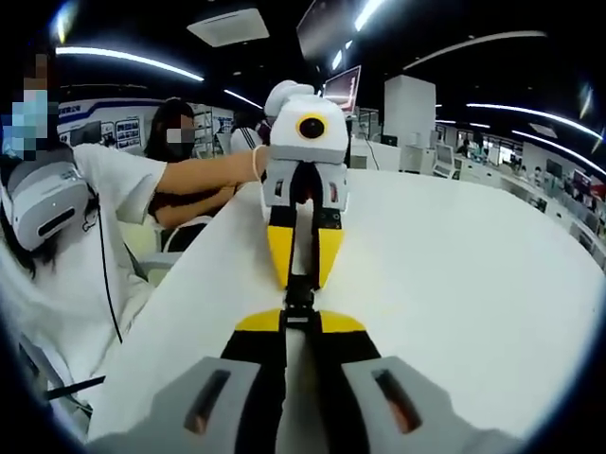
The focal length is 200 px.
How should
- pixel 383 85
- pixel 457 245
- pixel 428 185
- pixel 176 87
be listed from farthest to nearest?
pixel 383 85 > pixel 176 87 > pixel 428 185 > pixel 457 245

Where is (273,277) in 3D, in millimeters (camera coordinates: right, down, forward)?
(-25, 43, 164)

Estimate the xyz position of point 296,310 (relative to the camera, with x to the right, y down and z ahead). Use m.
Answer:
(-0.004, 0.059, 0.132)

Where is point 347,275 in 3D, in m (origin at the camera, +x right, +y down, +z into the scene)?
(0.038, 0.042, 0.165)

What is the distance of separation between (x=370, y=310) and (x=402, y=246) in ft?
0.342

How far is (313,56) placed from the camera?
3.042 feet

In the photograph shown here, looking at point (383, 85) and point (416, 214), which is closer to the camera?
point (416, 214)

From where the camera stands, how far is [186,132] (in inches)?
27.41

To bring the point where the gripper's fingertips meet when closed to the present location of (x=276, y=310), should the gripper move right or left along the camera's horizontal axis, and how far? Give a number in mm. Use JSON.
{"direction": "left", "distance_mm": 27}

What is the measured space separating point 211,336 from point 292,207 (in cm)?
12.8

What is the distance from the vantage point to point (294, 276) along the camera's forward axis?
159mm

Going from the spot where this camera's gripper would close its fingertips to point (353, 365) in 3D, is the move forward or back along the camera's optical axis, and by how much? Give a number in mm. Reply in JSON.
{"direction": "back", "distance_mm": 71}

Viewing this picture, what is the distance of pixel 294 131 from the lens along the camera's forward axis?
0.178m

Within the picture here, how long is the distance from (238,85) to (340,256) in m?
6.371

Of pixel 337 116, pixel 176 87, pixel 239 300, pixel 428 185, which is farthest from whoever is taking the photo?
pixel 176 87

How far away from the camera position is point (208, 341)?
0.338 ft

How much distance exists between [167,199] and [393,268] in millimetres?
701

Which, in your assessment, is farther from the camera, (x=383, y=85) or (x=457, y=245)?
(x=383, y=85)

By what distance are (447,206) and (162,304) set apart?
1.507ft

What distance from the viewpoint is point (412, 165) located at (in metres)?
3.844

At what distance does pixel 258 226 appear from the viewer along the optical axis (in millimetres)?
250

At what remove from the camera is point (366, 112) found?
470.9 cm

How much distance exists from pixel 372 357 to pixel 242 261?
14.9 centimetres

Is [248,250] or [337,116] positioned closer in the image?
[337,116]

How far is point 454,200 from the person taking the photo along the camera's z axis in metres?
0.357

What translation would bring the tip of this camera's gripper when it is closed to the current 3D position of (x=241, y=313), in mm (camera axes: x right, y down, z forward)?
(-54, 7, 0)

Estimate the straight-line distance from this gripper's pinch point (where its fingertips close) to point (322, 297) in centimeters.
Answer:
1.7
